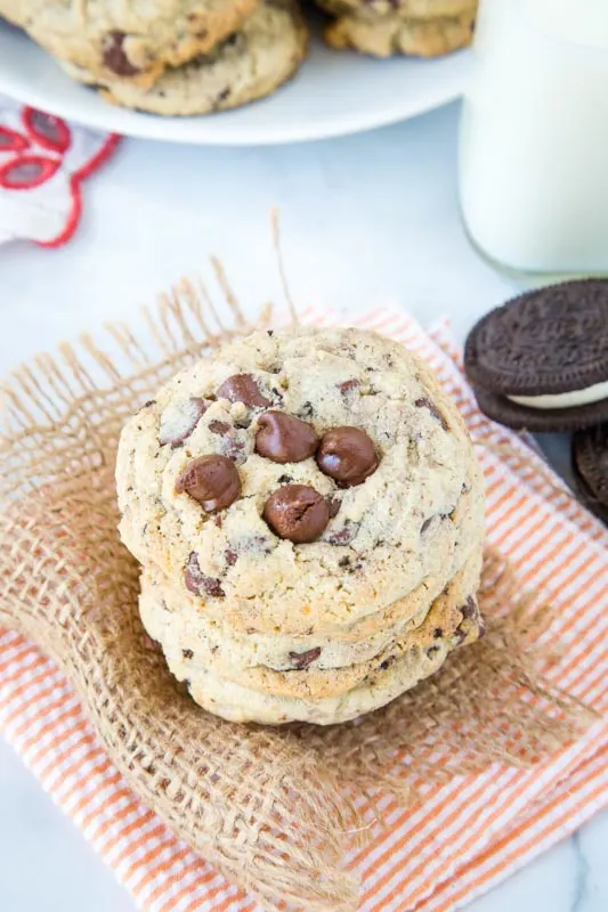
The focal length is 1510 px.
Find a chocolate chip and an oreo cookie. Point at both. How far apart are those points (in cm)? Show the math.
Chocolate chip: pixel (210, 482), depth ≈ 31.2 cm
Oreo cookie: pixel (592, 467), depth ≈ 39.4 cm
Difference in the image plane ≈ 9.4 cm
Depth difference = 39.4 - 31.2 = 8.2 cm
Total distance = √(difference in the image plane² + depth difference²) = √(9.4² + 8.2²) = 12.5 cm
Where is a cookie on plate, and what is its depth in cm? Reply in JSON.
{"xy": [400, 33], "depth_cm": 46.5}
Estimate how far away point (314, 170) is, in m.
0.482
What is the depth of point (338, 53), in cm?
47.7
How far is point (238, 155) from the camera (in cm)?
48.4
